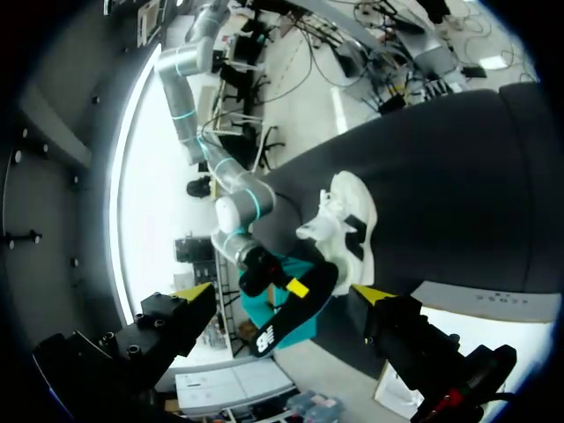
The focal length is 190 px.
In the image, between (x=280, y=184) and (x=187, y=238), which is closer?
(x=280, y=184)

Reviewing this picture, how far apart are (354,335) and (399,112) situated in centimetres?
58.7

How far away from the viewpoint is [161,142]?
266.2 centimetres

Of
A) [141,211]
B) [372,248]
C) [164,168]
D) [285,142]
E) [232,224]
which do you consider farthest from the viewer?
[164,168]

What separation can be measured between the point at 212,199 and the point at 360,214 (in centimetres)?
277.8

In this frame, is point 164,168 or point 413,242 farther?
point 164,168

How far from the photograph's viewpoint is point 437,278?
0.252m

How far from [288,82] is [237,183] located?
7.973ft

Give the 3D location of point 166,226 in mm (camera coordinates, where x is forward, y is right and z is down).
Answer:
(2742, -1995, 158)

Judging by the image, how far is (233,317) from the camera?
3240mm

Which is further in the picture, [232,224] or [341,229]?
[232,224]

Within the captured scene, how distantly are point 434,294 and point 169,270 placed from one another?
3.453m

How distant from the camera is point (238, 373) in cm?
225.3

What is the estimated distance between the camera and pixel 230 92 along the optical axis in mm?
3118

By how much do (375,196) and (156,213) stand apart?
3284 mm

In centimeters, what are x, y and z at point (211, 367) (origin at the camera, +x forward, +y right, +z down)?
(227.5, -124.8, 262.0)

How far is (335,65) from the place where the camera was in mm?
1358

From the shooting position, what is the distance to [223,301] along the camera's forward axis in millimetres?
2710

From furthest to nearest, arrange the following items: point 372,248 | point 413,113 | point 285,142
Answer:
point 285,142 → point 372,248 → point 413,113

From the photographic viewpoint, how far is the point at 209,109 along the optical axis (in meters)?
3.081

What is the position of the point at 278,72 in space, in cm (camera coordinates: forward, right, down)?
(235.4, -7.6, -233.6)

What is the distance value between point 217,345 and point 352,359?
3.441 metres

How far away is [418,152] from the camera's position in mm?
287
